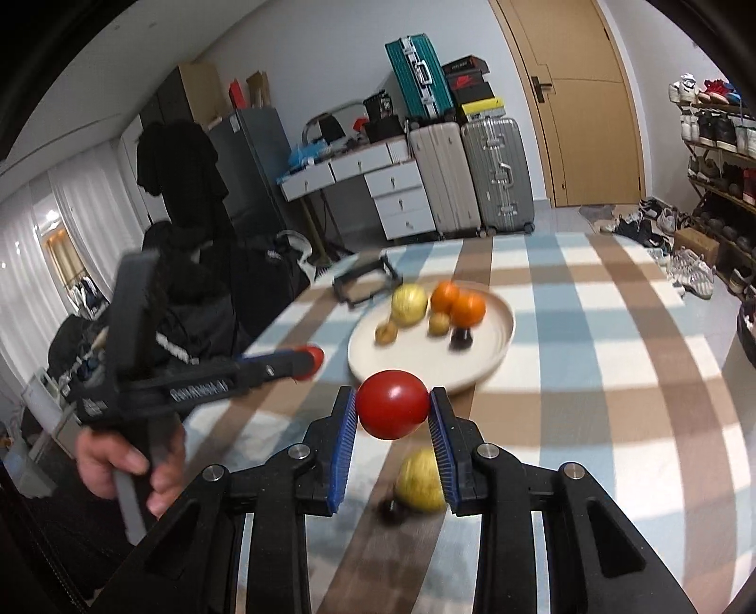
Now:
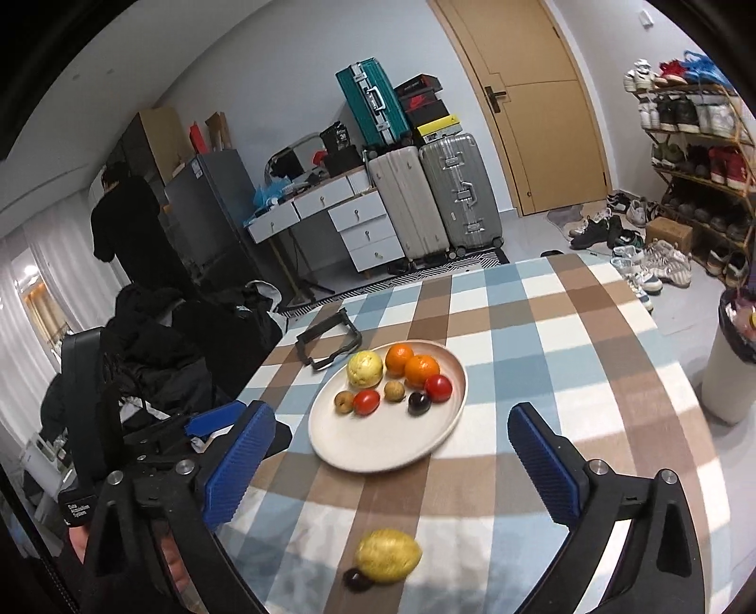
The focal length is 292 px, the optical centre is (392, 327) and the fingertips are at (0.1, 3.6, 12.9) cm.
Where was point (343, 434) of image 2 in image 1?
[385, 361]
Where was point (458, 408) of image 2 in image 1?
[503, 346]
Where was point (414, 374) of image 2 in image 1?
[461, 311]
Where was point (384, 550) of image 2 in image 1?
[434, 470]
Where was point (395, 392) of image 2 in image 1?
[441, 327]
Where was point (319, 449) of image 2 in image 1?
[359, 373]
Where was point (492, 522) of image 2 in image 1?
[538, 451]
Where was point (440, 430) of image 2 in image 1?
[485, 363]
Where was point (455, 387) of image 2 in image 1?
[500, 327]
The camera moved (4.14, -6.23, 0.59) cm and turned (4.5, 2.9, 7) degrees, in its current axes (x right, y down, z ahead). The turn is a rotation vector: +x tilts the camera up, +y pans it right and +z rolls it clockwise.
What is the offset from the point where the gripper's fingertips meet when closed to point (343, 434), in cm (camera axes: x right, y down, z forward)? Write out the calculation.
Match in image 1: (385, 361)
Lens distortion: too large to triangulate
Estimated depth: about 36.0 cm
Right of the camera: about -6.4 cm
Down from the camera: about 14.1 cm
Offset = (right, down, depth) - fingertips = (-6.4, 14.1, 36.0) - (0.1, 3.6, 12.9) = (-6.5, 10.5, 23.1) cm
If I closed now, would that point be between the fingertips? no
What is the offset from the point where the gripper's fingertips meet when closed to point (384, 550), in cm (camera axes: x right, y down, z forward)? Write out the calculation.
Match in image 1: (434, 470)
Lens distortion: too large to triangulate
Estimated depth: about 17.8 cm
Right of the camera: about -0.6 cm
Down from the camera: about 17.5 cm
Offset = (right, down, depth) - fingertips = (-0.6, 17.5, 17.8) - (0.1, 3.6, 12.9) = (-0.7, 13.9, 4.9) cm
If I closed now, would that point be between the fingertips? no
